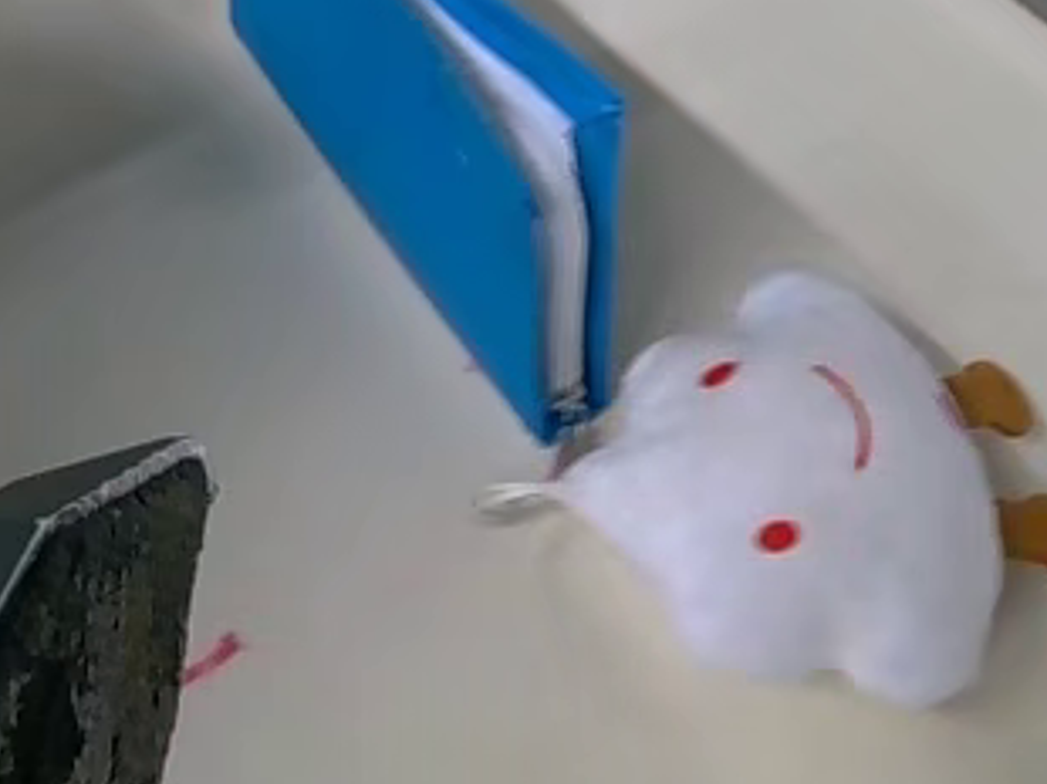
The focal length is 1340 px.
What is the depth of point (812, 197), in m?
0.32
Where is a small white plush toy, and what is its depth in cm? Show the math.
Location: (788, 474)
Opposite edges: (686, 334), (982, 658)
Apparent size = sqrt((982 - 686)^2 + (658 - 334)^2) = 439 px
Physical size: about 8.1 cm
Depth = focal length * physical size / apparent size = 1340 * 8.1 / 439 = 24.7 cm
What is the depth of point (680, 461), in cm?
24.5
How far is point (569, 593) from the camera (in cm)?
27.0
